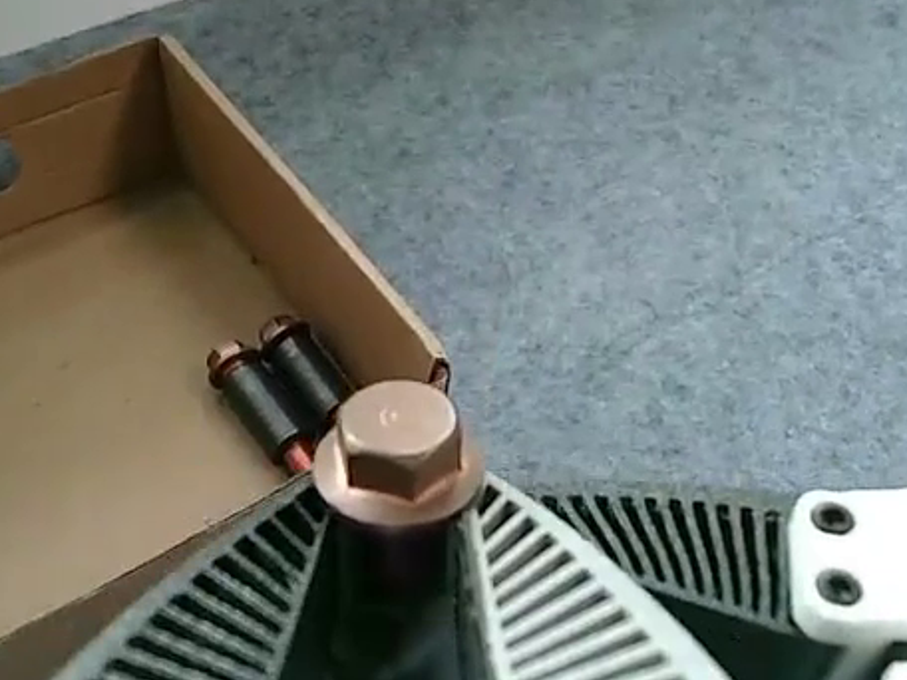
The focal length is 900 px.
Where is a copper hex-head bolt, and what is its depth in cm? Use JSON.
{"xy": [390, 446], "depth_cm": 11.0}
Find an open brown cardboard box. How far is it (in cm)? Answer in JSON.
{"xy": [287, 207], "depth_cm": 31.0}
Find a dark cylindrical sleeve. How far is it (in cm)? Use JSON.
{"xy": [382, 611], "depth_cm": 11.9}
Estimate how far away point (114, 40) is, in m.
0.443
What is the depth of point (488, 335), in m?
0.353
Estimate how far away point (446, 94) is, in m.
0.444
